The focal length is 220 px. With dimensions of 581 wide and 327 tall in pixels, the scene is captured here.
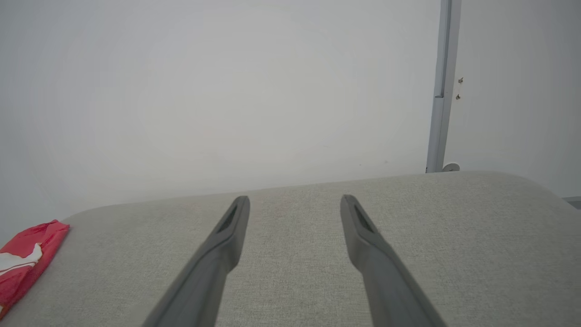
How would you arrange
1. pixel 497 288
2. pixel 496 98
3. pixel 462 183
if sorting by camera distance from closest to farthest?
pixel 497 288 < pixel 462 183 < pixel 496 98

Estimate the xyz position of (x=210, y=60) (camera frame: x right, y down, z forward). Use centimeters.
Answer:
(-16.8, -22.1, 48.4)

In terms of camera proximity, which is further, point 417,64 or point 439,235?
point 417,64

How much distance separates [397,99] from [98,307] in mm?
630

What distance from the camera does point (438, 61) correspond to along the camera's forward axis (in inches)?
18.76

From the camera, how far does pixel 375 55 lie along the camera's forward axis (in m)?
0.461

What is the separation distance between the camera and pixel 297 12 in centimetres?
43.5

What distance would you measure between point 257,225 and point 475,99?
56.8cm

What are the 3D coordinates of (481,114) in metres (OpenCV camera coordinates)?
(0.463, -0.118, 0.527)

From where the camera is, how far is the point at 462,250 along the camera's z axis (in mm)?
249

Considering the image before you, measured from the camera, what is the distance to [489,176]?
37.1cm

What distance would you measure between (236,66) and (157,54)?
17.4 cm

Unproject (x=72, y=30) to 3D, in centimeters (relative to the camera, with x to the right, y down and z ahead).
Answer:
(-46.6, -28.7, 46.1)

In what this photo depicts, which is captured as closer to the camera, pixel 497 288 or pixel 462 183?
pixel 497 288

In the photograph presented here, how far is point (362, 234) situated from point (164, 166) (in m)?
0.650

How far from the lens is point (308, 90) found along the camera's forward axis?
503 mm

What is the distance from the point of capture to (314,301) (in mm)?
235

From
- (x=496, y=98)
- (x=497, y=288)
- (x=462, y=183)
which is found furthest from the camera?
(x=496, y=98)

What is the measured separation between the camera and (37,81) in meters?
0.520

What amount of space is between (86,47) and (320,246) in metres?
0.641

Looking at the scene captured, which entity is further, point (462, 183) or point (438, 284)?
point (462, 183)

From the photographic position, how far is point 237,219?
9.0 cm

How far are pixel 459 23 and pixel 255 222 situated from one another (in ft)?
1.837
